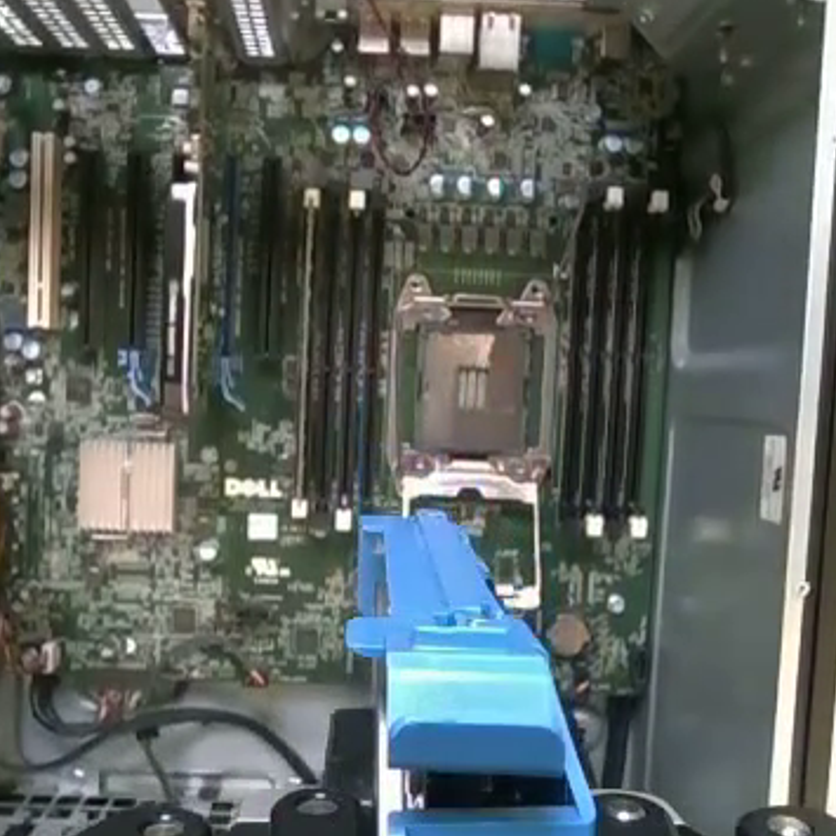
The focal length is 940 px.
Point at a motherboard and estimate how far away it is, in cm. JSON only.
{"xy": [302, 302], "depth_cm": 43.2}
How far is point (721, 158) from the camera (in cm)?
38.9
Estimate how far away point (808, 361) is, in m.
0.296
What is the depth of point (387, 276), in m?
0.433
